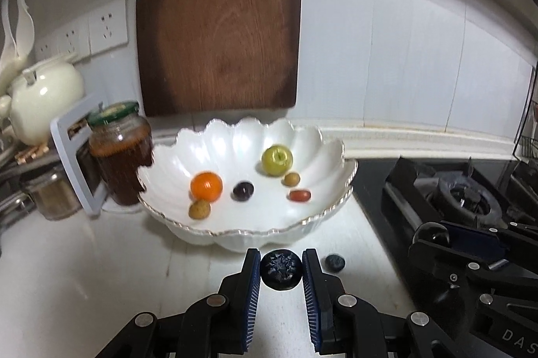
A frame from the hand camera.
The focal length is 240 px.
Question: From the camera's view, which side of the green apple should you push, right or left, to slide it away from the brown jar?
1. left
2. right
Answer: 1.

Question: In a coordinate system for this image where y increases upward, would the blueberry get a higher y value than the brown jar?
1. no
2. yes
Answer: 1.

Question: Would the brown jar take up more of the picture if it were relocated to the blueberry's position?
1. yes
2. no
Answer: 1.

Question: A hand sweeping in sideways from the right side of the frame would come level with which one first, the green apple or the brown jar?
1. the brown jar
2. the green apple
Answer: 2.

Question: Using a camera frame where z increases straight out from the lens, is the z value of the blueberry larger than that of the green apple?
1. yes
2. no
Answer: 2.

Question: Looking from the bottom of the picture upward, is the blueberry seen later than the brown jar?
1. yes
2. no
Answer: 2.

